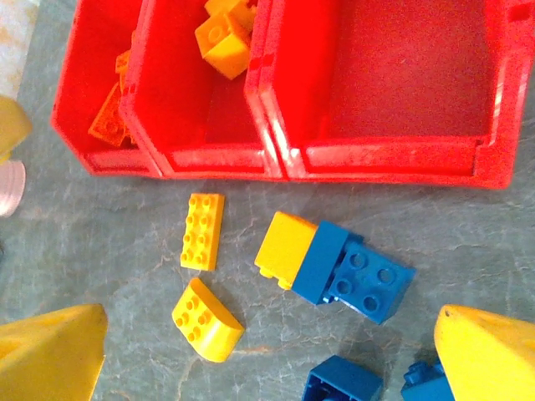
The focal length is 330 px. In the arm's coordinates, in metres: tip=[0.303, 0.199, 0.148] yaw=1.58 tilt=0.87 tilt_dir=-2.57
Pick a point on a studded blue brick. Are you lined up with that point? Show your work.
Studded blue brick: at (335, 380)
Where the gripper would land if lowered straight down: (365, 302)
Error right in the picture ≈ -0.021 m
Error up in the picture ≈ -0.041 m
Picture right, in the arm's axes = (cos(yaw), sin(yaw)) = (cos(1.58), sin(1.58)) = (-0.009, 1.000)
Picture up, in the arm's axes = (-sin(yaw), cos(yaw)) = (-1.000, -0.009)
Move = error right × picture right + error up × picture up = -0.021 × (-0.009, 1.000) + (-0.041) × (-1.000, -0.009) = (0.041, -0.021) m
Goal = tip + move = (0.303, 0.199) + (0.041, -0.021) = (0.344, 0.178) m
Length of the move = √(0.041² + (-0.021)²) = 0.046 m
Lined up (within 0.02 m)? 0.046 ≥ 0.02, so no
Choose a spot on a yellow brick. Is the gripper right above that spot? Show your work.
Yellow brick: at (285, 246)
Where the gripper would land if lowered straight down: (365, 302)
Error right in the picture ≈ -0.053 m
Error up in the picture ≈ 0.031 m
Picture right, in the arm's axes = (cos(yaw), sin(yaw)) = (cos(1.58), sin(1.58)) = (-0.009, 1.000)
Picture up, in the arm's axes = (-sin(yaw), cos(yaw)) = (-1.000, -0.009)
Move = error right × picture right + error up × picture up = -0.053 × (-0.009, 1.000) + 0.031 × (-1.000, -0.009) = (-0.031, -0.053) m
Goal = tip + move = (0.303, 0.199) + (-0.031, -0.053) = (0.272, 0.146) m
Length of the move = √((-0.031)² + (-0.053)²) = 0.061 m
Lined up (within 0.02 m)? 0.061 ≥ 0.02, so no
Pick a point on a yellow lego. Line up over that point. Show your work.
Yellow lego: at (201, 317)
Where the gripper would land if lowered straight down: (365, 302)
Error right in the picture ≈ -0.131 m
Error up in the picture ≈ -0.017 m
Picture right, in the arm's axes = (cos(yaw), sin(yaw)) = (cos(1.58), sin(1.58)) = (-0.009, 1.000)
Picture up, in the arm's axes = (-sin(yaw), cos(yaw)) = (-1.000, -0.009)
Move = error right × picture right + error up × picture up = -0.131 × (-0.009, 1.000) + (-0.017) × (-1.000, -0.009) = (0.018, -0.131) m
Goal = tip + move = (0.303, 0.199) + (0.018, -0.131) = (0.321, 0.068) m
Length of the move = √(0.018² + (-0.131)²) = 0.132 m
Lined up before the move (within 0.02 m)? 0.132 ≥ 0.02, so no
